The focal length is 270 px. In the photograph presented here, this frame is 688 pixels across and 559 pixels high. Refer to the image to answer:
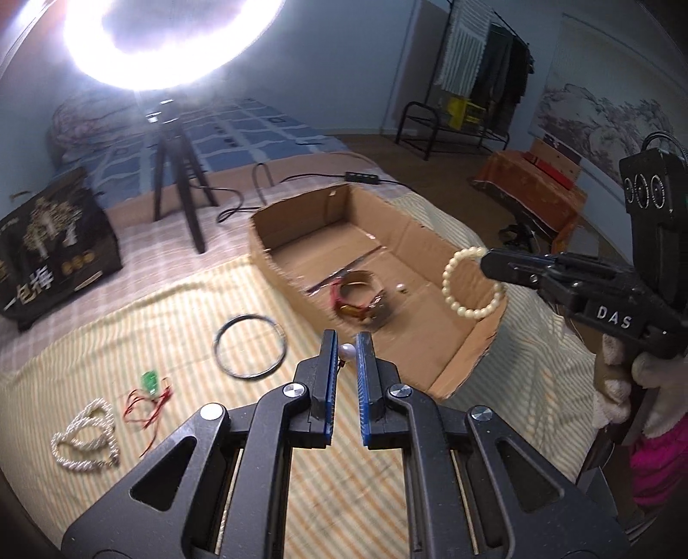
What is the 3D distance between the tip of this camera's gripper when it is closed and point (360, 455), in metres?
0.126

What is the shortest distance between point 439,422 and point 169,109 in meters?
0.370

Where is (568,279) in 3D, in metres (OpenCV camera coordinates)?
(0.125, 0.004, 0.109)

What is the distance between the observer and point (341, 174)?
1.716 ft

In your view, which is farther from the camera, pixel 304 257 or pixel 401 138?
pixel 401 138

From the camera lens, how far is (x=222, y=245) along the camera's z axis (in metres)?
0.326

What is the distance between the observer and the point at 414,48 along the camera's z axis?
59.95 inches

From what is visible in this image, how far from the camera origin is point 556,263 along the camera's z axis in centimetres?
14.3

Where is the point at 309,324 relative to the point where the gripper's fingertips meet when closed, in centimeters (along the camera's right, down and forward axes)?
(-3.5, 1.6, 12.5)

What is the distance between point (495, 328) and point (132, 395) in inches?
13.56

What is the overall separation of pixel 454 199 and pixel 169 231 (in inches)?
54.39

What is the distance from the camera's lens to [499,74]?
1.407 m

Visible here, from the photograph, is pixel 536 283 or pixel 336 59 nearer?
pixel 536 283

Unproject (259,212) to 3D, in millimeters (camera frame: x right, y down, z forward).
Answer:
(-93, -65, 276)

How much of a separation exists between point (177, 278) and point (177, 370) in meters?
0.119

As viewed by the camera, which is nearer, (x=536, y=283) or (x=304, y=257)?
(x=536, y=283)

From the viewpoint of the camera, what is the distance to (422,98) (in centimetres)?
195.1

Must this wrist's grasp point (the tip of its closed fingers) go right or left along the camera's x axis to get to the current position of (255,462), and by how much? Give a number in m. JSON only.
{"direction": "left", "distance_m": 0.021}

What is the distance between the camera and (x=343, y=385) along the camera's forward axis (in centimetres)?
22.3

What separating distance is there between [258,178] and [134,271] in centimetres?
28.5

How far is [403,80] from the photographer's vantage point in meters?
1.729

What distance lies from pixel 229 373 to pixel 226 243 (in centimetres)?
18.5

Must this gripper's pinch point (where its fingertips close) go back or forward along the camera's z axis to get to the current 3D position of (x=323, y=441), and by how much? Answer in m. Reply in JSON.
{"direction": "back", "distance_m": 0.064}

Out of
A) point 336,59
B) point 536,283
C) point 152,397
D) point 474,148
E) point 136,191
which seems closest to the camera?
point 536,283

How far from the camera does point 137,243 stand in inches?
11.69

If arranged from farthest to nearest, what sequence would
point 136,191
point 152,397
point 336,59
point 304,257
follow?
point 336,59
point 136,191
point 304,257
point 152,397

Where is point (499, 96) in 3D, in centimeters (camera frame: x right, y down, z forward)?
(128.9, -145.7, 156.5)
